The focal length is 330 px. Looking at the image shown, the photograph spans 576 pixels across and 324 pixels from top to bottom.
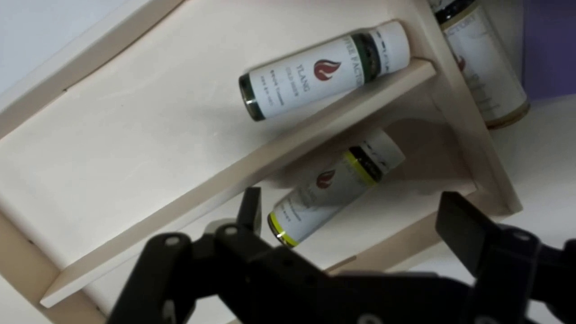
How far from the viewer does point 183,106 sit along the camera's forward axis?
173 mm

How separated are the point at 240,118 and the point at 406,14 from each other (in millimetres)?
93

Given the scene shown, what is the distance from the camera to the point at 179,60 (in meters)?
0.17

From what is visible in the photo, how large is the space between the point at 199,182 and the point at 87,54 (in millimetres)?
81

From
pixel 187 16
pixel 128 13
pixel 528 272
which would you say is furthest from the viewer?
pixel 187 16

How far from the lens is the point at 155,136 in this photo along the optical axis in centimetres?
17.8

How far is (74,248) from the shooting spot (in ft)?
0.65

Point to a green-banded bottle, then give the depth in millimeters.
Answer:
(310, 74), 144 millimeters

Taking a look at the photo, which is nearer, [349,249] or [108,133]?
[108,133]

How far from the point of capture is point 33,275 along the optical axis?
0.19 metres

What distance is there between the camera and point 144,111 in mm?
173

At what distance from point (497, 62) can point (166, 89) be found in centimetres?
16.0

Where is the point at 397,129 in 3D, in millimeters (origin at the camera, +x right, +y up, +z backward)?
(58, 18, -177)

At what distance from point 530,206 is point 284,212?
0.15 meters

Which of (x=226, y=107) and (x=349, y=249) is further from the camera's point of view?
(x=349, y=249)

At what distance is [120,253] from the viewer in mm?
176

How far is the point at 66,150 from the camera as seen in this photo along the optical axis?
0.18m

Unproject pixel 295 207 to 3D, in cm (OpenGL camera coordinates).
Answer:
(0.3, -2.2, -17.0)
